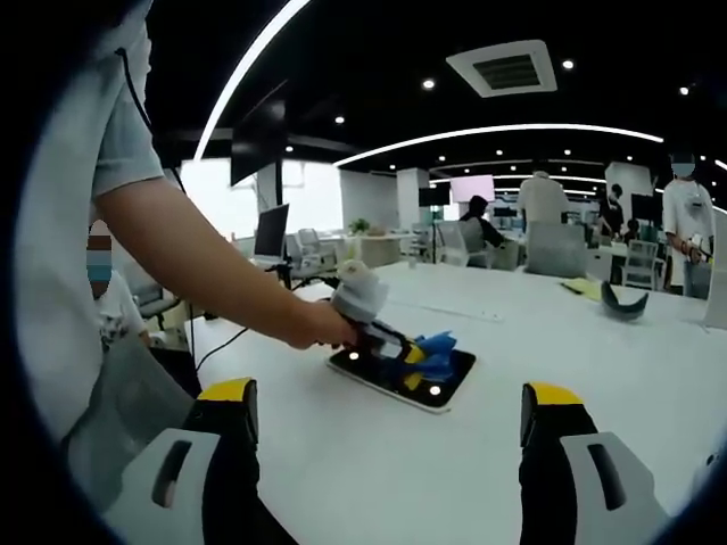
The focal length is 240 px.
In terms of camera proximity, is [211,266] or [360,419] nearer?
[211,266]

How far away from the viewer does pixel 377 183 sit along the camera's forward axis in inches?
247.47

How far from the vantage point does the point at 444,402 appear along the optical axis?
0.27 metres

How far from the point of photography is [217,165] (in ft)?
11.50

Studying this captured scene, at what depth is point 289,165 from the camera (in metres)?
4.64

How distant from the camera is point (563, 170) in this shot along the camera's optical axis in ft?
13.94

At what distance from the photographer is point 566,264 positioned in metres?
1.21

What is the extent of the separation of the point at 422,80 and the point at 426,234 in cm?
293.3

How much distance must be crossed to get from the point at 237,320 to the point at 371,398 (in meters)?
0.21

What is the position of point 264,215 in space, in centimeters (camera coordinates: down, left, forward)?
(-28.3, 49.5, 110.4)

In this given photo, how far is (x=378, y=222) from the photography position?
251.30 inches

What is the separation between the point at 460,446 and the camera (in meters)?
0.20

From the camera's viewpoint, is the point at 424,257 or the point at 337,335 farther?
the point at 424,257

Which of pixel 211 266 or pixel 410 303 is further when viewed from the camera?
pixel 410 303

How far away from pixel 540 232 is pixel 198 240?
5.931 ft

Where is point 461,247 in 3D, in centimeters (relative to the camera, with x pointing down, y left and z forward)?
(-23.5, -89.8, 207.9)

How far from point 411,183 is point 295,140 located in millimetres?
3208

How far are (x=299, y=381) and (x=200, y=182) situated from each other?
14.687 feet

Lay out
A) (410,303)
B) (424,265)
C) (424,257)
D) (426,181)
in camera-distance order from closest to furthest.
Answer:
(410,303), (424,265), (424,257), (426,181)

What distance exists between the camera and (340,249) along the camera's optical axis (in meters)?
4.61

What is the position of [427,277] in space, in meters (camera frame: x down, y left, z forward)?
(0.019, -0.270, 0.997)

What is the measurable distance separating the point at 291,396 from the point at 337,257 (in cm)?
440.2

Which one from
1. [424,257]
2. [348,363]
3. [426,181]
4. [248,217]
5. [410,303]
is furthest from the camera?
[426,181]
